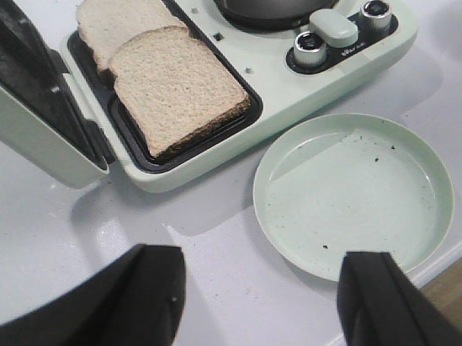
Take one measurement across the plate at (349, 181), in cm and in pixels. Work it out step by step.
Actual span ≈ 18.6 cm
Opposite edges: (255, 207), (450, 183)
Apparent span = √((450 − 255)² + (207 − 183)²) = 196 px
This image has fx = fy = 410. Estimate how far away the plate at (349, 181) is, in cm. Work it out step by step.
Depth = focal length × actual span ÷ apparent span = 410 × 18.6 ÷ 196 = 38.9 cm
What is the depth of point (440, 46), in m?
0.505
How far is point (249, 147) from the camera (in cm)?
42.3
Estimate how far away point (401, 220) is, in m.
0.390
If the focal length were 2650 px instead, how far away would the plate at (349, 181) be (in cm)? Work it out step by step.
Depth = focal length × actual span ÷ apparent span = 2650 × 18.6 ÷ 196 = 251.5 cm
